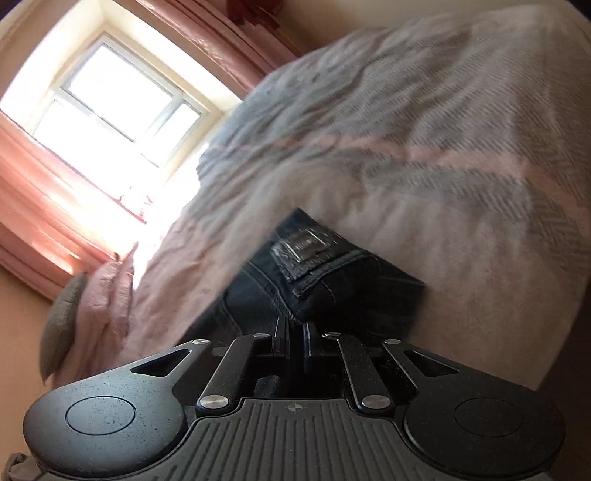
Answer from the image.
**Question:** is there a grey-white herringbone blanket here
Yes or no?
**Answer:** yes

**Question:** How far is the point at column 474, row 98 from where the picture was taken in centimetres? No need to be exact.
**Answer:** 22

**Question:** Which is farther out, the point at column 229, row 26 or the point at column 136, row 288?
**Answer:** point at column 229, row 26

